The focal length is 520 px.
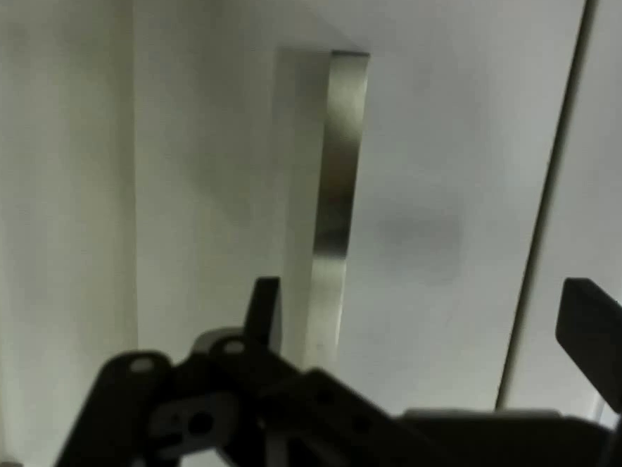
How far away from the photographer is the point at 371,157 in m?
0.193

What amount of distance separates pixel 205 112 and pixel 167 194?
0.037 m

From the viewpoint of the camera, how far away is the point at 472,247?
0.199m

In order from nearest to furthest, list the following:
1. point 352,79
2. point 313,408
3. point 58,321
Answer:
point 313,408 < point 352,79 < point 58,321

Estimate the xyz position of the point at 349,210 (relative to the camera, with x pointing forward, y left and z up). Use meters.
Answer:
(0.173, -0.013, 0.008)

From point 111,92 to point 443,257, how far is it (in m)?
0.156

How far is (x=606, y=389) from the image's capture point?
131 millimetres

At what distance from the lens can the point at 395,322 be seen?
212 mm

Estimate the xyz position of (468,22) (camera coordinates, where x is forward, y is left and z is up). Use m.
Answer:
(0.177, -0.054, 0.072)

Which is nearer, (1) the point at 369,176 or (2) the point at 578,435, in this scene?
(2) the point at 578,435

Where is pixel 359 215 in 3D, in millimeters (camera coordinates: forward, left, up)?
(200, -19, 7)

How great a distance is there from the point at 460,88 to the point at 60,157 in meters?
0.174

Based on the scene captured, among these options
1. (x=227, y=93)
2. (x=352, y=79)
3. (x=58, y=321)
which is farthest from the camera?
(x=58, y=321)

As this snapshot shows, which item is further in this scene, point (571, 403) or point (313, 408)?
point (571, 403)

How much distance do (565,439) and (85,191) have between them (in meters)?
0.217

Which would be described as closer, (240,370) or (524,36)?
(240,370)

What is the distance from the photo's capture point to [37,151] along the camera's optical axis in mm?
234

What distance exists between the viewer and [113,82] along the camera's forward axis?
223 mm

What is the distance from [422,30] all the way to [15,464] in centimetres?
30.0

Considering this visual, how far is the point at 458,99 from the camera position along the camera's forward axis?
0.184m

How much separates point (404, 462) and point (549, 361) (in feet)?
0.526

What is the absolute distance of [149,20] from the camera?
18.8cm

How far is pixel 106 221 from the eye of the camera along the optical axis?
242mm
